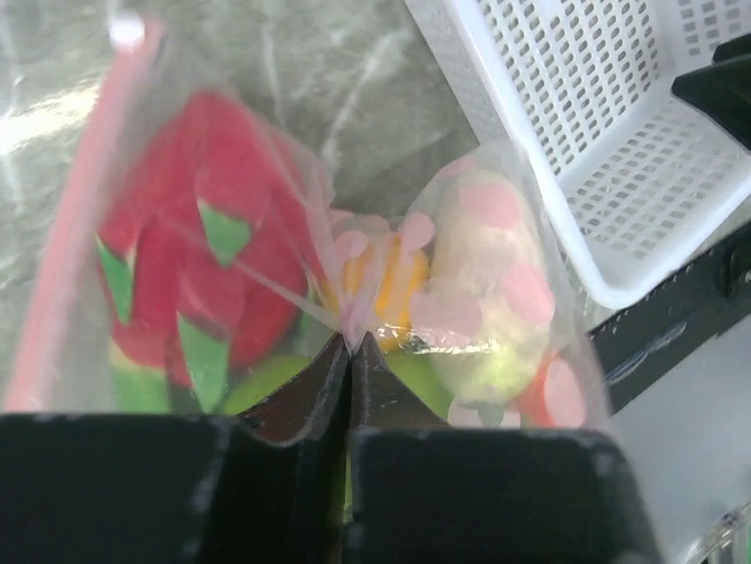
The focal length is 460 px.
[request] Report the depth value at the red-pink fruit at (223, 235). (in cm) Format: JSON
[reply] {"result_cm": 24.2}
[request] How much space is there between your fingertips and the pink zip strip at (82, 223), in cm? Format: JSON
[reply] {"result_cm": 18.5}
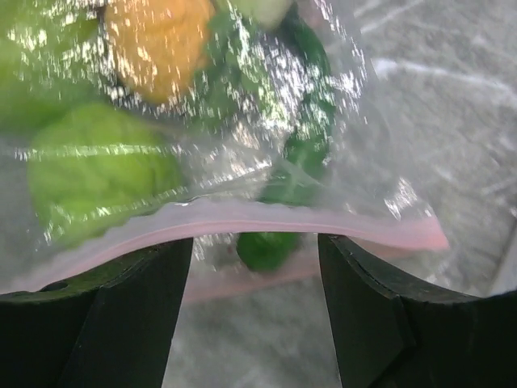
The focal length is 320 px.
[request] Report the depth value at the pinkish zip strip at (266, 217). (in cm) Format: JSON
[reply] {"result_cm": 16.9}
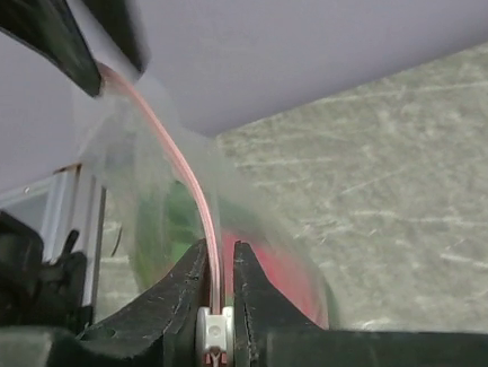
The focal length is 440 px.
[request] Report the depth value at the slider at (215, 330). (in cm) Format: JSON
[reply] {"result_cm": 10.3}
